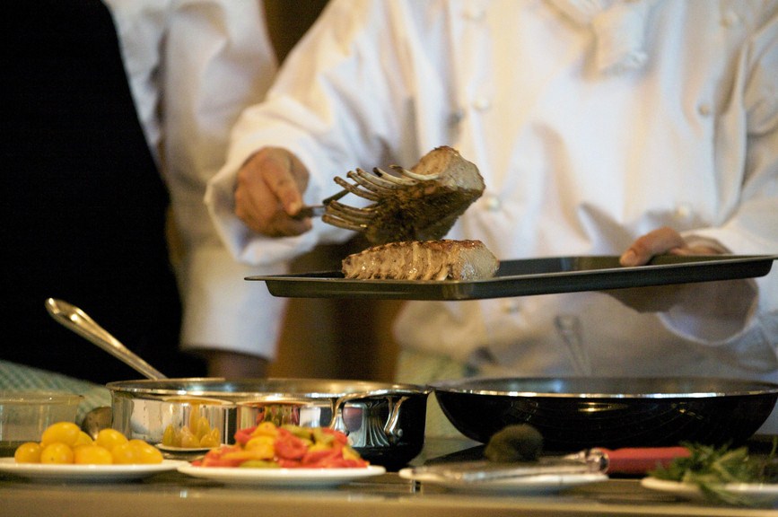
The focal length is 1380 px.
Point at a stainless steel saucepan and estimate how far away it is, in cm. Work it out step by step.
Position in the image: (256, 401)
Opposite edges: (54, 318), (423, 428)
Size in pixels = √((423 − 54)² + (428 − 318)²) = 385 px
Real size ≈ 35.6 cm
Distance = focal length × real size ÷ size in pixels = 1380 × 35.6 ÷ 385 = 127.6 cm
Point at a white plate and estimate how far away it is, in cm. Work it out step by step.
Position in the image: (510, 483)
Opposite edges: (400, 476), (607, 479)
Size in pixels = √((607 − 400)² + (479 − 476)²) = 207 px
Real size ≈ 16.7 cm
Distance = focal length × real size ÷ size in pixels = 1380 × 16.7 ÷ 207 = 111.3 cm
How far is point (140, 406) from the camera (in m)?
1.288
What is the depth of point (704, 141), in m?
1.859
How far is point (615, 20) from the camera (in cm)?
184.5
